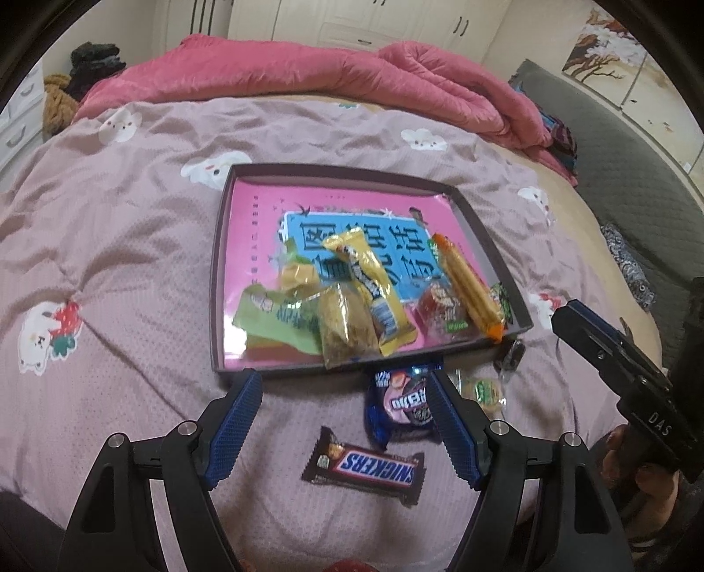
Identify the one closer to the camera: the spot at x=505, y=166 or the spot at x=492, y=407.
spot at x=492, y=407
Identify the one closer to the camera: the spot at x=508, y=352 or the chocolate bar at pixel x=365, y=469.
chocolate bar at pixel x=365, y=469
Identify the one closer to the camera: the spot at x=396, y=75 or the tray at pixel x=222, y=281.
tray at pixel x=222, y=281
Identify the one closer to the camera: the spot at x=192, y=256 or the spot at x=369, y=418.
spot at x=369, y=418
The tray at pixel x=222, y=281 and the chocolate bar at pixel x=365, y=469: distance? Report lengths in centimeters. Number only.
18.0
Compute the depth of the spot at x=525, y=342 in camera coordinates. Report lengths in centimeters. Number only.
25.8
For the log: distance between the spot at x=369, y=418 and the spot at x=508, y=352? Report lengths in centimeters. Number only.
16.2
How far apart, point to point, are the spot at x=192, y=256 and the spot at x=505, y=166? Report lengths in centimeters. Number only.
70.8
